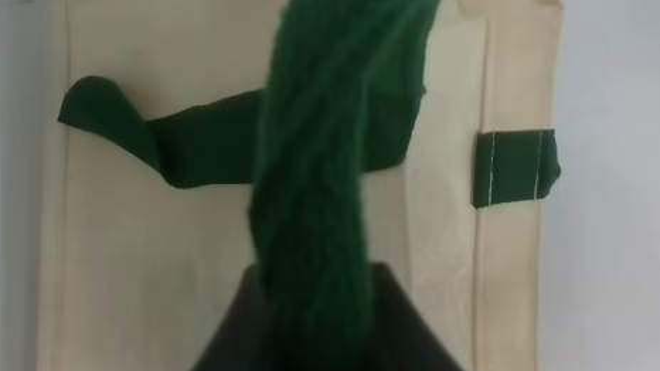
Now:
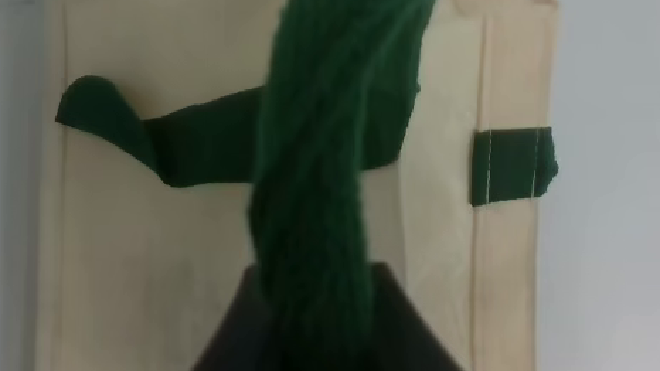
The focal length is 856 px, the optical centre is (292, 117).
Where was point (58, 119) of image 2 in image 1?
[61, 119]
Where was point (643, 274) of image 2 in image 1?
[644, 274]
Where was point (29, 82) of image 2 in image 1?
[28, 82]
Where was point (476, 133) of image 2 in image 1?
[479, 135]
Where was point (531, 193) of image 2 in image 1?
[534, 195]
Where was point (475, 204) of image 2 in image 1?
[477, 206]
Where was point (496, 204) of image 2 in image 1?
[498, 206]
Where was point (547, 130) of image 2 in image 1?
[550, 133]
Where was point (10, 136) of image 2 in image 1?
[10, 136]
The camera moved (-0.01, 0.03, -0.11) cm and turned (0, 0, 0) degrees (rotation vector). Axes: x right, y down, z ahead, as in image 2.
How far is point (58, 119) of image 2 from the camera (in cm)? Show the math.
In image 1: (61, 119)
Lens distortion: small
With the camera's turn undone = (61, 119) rotated by (0, 0, 0) degrees = (61, 119)
Parallax in x = 61 - 58 = 3 px, too small to triangulate
Depth by eye ~ 45.3 cm
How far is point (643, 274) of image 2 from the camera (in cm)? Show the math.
In image 1: (644, 274)
Lens distortion: small
With the camera's turn undone = (644, 274) rotated by (0, 0, 0) degrees = (644, 274)
Parallax in x = 644 - 643 = 1 px, too small to triangulate
Depth by eye ~ 47.7 cm
